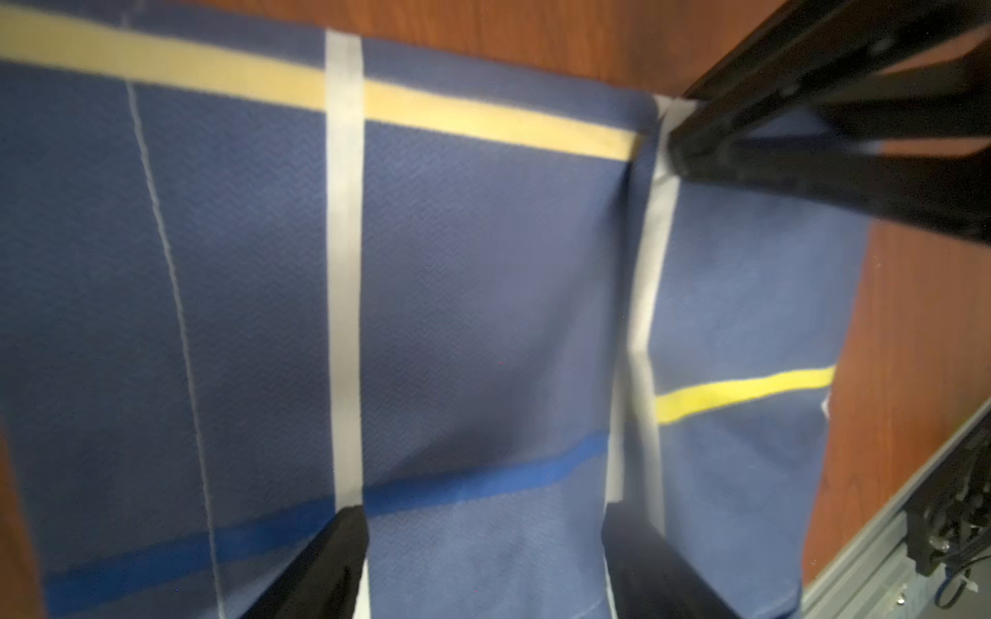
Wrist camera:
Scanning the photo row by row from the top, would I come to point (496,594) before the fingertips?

no

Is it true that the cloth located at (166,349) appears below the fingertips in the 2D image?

no

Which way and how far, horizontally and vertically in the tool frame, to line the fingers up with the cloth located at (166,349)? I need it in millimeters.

left by 80mm, then up by 42mm

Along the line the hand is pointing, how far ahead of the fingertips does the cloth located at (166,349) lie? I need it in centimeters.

1.0cm

